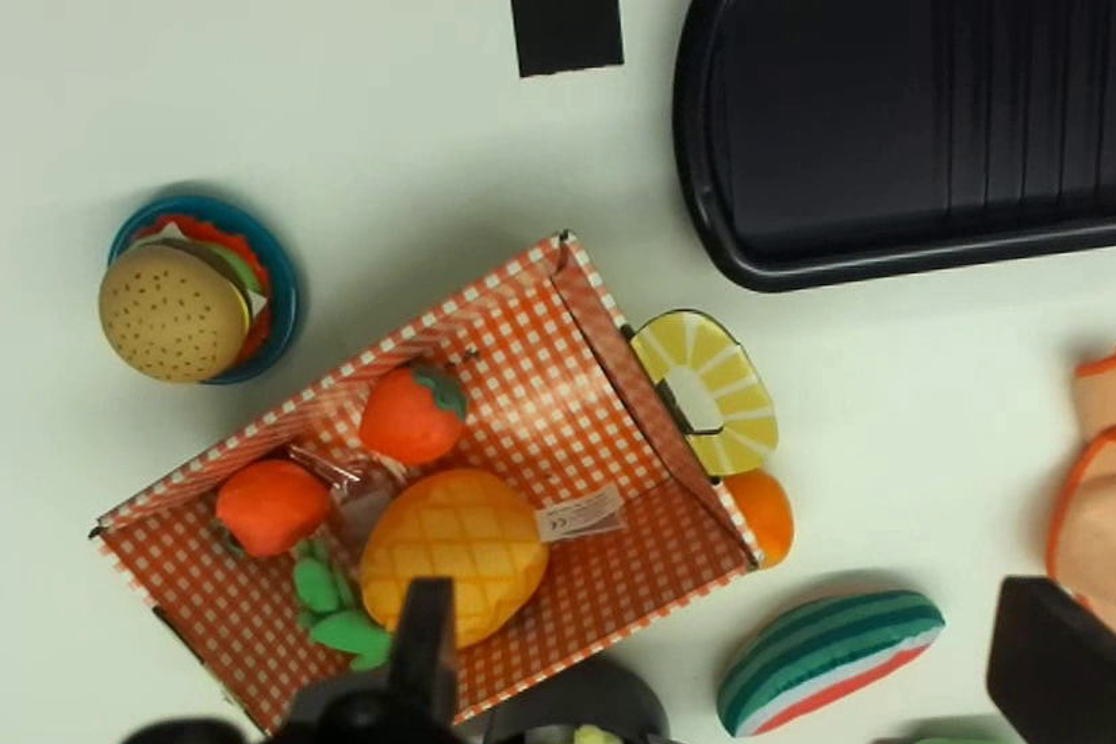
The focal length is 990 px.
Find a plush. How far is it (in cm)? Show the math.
Pixel: (453, 535)
Edge pixels: (392, 501), (509, 618)
Apparent span = √((509 − 392)² + (618 − 501)²) = 165 px
True span ≈ 8.2 cm
Distance = focal length × true span / apparent span = 990 × 8.2 / 165 = 49.2 cm
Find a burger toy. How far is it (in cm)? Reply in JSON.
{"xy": [176, 311], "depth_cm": 45.2}
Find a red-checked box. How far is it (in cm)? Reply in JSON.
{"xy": [641, 570], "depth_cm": 49.2}
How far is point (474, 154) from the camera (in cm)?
49.2
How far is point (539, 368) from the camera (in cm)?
52.0
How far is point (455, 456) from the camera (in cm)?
53.9
